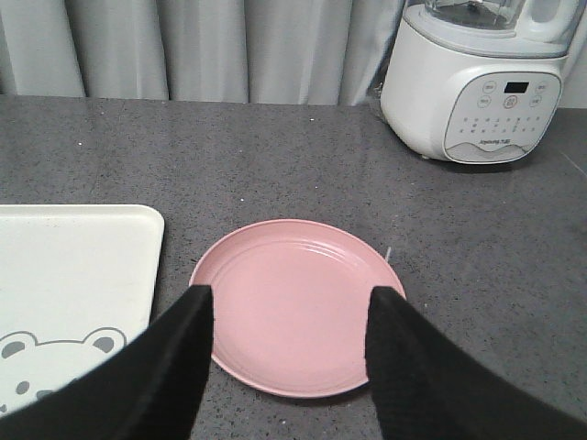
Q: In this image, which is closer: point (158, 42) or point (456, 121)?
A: Point (456, 121).
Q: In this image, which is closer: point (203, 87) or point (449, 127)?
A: Point (449, 127).
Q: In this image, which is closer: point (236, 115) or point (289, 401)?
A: Point (289, 401).
